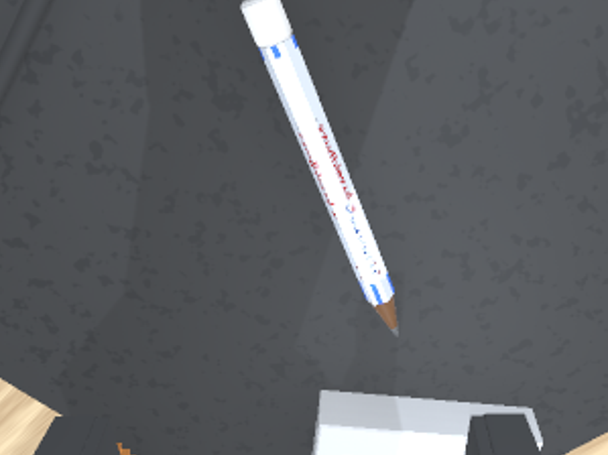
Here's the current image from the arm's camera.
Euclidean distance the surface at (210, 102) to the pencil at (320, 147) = 4 centimeters
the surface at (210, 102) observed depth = 20 centimeters
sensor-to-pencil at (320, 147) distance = 19 centimeters
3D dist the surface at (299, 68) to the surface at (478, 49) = 5 centimeters
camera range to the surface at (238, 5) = 18 centimeters
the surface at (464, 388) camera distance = 25 centimeters
